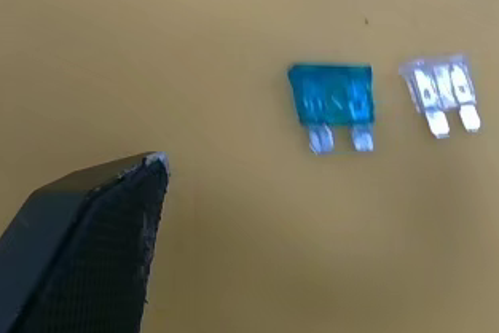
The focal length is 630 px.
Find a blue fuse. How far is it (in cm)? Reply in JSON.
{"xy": [330, 93], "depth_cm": 13.6}
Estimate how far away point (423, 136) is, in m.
0.145
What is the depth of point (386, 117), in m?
0.143
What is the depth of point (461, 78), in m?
0.159
